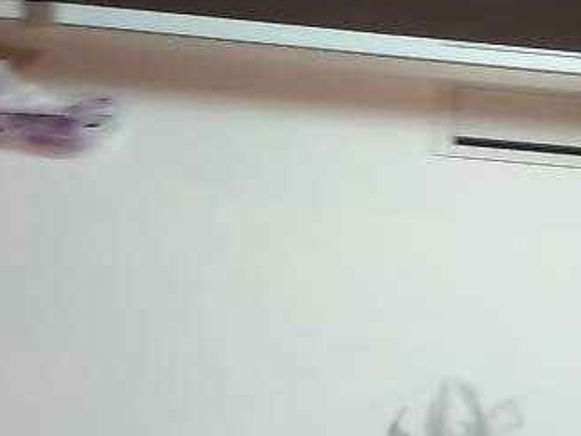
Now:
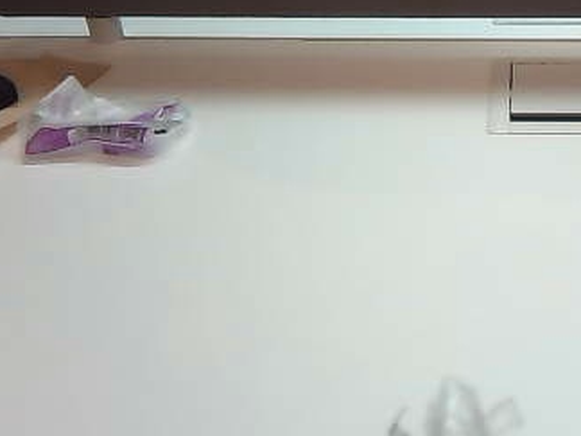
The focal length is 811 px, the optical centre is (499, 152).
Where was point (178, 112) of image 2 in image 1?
[111, 106]
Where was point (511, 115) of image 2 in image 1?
[458, 139]
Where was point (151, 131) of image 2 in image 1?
[82, 124]
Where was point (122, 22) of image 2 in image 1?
[58, 8]
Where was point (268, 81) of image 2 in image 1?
[208, 82]
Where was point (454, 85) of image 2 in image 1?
[399, 103]
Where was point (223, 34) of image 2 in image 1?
[163, 30]
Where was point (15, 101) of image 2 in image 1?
out of view
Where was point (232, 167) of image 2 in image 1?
[165, 168]
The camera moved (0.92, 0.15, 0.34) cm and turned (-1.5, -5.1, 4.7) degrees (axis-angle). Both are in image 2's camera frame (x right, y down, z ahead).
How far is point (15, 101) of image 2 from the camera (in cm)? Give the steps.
In image 1: out of view, so can't triangulate
Estimated depth ≈ 53.9 cm
